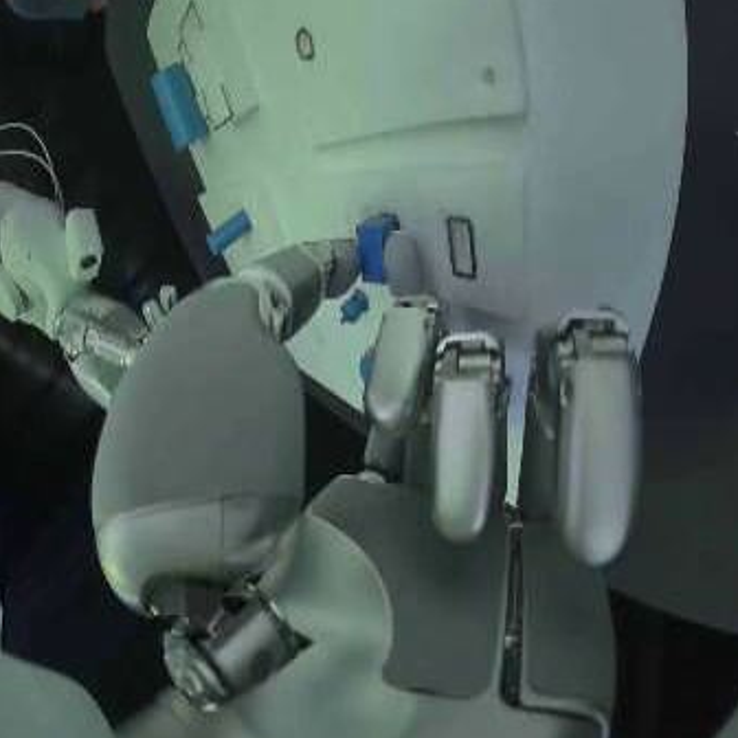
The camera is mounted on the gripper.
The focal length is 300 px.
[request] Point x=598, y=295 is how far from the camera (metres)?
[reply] 0.093 m
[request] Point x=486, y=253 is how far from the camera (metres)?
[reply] 0.111 m
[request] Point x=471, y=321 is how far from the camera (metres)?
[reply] 0.143 m
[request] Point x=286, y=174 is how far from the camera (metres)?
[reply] 0.164 m
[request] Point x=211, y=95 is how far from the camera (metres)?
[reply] 0.136 m
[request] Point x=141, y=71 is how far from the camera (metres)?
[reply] 0.214 m
